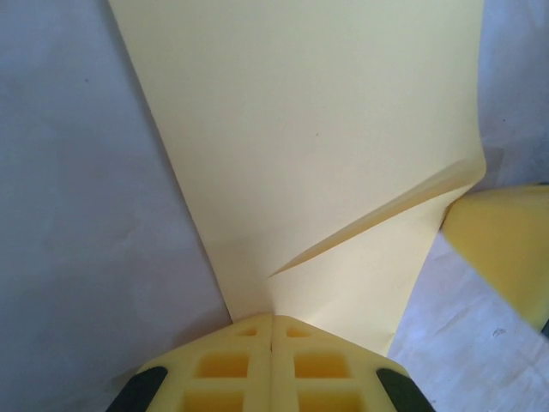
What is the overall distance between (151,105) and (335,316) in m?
0.081

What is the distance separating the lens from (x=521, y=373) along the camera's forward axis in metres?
0.212

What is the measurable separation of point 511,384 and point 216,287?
0.751 feet

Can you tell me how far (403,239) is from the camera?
0.360 ft

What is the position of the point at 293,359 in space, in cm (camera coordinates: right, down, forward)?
(0.5, 3.0, 6.8)

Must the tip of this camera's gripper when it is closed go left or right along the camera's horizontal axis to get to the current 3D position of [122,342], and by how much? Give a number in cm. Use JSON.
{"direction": "left", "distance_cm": 3.3}

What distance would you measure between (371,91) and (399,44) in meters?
0.013

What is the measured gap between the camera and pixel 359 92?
0.083 m

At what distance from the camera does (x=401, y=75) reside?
0.088 metres

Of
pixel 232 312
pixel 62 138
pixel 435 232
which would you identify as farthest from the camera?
pixel 435 232

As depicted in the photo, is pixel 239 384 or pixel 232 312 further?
pixel 232 312

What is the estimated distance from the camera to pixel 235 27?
6.4cm

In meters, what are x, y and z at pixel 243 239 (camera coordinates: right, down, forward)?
(-0.006, 0.007, 0.080)

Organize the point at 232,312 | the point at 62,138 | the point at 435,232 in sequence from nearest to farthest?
the point at 62,138 → the point at 232,312 → the point at 435,232

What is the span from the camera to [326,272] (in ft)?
0.319

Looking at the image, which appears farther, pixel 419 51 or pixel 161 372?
pixel 419 51

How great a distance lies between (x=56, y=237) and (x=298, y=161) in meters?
0.053

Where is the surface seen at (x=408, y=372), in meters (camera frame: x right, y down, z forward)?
(0.059, 0.069, 0.141)

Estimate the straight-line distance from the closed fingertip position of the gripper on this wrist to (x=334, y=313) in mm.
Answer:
22

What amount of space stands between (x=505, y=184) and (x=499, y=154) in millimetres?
16

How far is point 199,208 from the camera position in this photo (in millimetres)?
73

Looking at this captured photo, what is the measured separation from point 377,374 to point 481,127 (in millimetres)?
92

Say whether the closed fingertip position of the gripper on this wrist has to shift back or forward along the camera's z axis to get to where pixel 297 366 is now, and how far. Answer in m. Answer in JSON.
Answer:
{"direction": "back", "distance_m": 0.023}

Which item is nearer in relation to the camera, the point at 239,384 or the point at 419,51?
the point at 239,384

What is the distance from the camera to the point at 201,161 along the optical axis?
0.228 feet

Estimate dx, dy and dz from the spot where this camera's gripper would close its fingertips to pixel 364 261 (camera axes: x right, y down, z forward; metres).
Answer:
(0.028, -0.018, 0.010)

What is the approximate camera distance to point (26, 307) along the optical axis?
0.063 m
